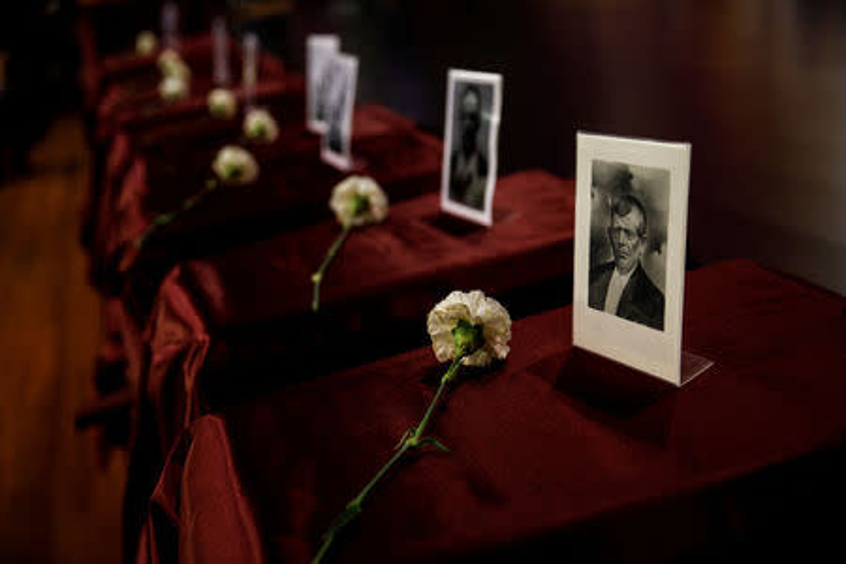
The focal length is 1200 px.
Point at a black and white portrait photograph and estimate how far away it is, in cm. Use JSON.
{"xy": [630, 250], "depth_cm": 98.4}
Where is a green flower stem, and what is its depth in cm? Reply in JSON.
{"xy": [326, 266], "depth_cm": 131.7}
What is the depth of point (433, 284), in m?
1.26
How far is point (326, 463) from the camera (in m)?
0.94
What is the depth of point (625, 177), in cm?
97.4
